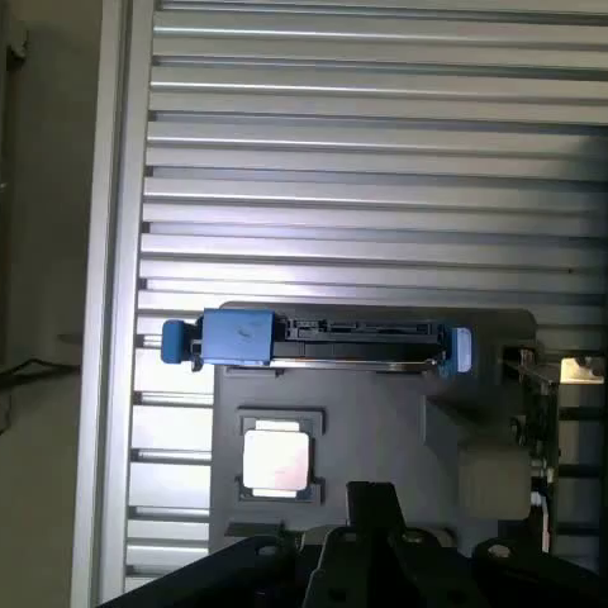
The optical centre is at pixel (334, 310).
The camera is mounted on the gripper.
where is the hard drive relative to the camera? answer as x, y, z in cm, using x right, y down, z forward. -0.4, 1.2, 18.8
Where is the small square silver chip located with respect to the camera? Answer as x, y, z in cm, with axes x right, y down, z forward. -3.8, 9.5, 31.8
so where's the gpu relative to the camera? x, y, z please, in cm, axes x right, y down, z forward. 11.2, 6.4, 27.6
